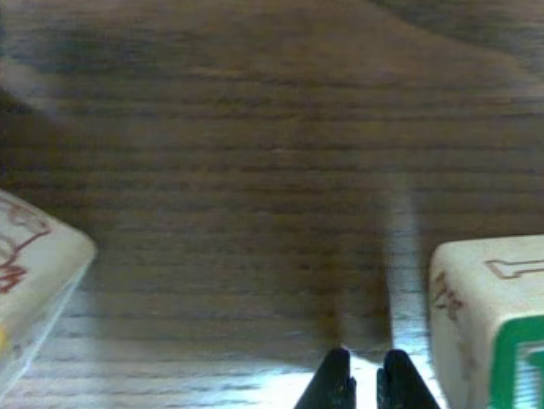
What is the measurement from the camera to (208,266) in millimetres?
96

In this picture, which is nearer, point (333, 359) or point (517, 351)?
point (517, 351)

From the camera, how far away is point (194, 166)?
0.299 feet

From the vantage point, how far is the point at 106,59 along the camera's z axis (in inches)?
3.43

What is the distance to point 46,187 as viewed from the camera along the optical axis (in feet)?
0.30

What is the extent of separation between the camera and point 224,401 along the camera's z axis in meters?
0.10

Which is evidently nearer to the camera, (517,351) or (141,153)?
(517,351)

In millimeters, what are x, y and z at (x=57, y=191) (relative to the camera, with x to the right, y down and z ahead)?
(-35, -2, 93)

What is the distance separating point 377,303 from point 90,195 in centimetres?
5.5

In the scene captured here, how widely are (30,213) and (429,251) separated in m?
0.07

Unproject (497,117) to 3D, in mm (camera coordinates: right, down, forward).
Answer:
(41, -16, 87)

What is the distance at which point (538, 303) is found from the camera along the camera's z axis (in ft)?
0.22

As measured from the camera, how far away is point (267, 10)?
8.4 centimetres

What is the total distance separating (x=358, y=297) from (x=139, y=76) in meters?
0.06

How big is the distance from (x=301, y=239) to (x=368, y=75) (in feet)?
0.10

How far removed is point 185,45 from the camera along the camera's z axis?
0.09 m

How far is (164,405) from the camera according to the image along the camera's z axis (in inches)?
4.06

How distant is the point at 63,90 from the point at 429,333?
0.257 feet

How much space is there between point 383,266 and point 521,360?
1.31 inches

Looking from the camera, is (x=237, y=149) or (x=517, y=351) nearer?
(x=517, y=351)

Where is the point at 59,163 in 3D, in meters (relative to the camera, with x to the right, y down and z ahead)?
(-0.034, -0.007, 0.092)
